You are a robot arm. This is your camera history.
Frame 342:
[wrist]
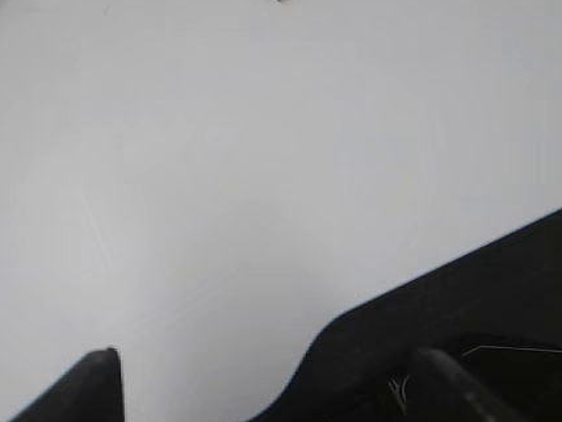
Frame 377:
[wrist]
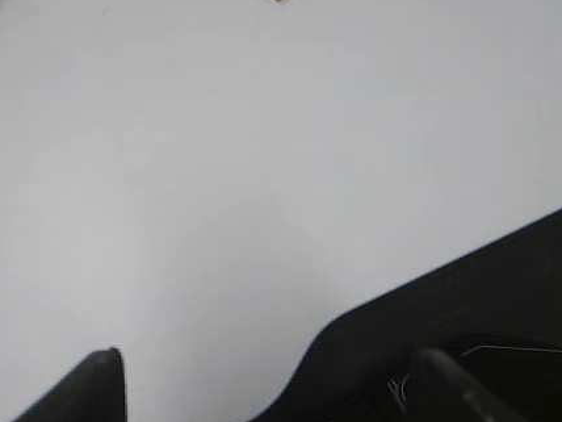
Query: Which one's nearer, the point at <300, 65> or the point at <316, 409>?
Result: The point at <300, 65>.
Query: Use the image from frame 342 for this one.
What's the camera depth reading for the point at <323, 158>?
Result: About 33 cm.
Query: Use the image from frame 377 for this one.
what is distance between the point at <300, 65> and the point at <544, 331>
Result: About 87 cm.
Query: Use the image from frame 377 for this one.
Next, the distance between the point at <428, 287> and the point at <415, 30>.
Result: About 76 cm.
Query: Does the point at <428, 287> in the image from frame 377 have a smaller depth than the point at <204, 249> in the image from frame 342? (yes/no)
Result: No.
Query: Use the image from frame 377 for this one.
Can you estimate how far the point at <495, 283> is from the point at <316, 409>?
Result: About 36 cm.
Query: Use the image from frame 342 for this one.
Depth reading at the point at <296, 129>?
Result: About 33 cm.
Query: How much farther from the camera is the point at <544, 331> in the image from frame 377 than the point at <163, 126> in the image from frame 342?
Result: 74 cm.
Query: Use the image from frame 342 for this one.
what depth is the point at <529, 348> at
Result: About 94 cm.
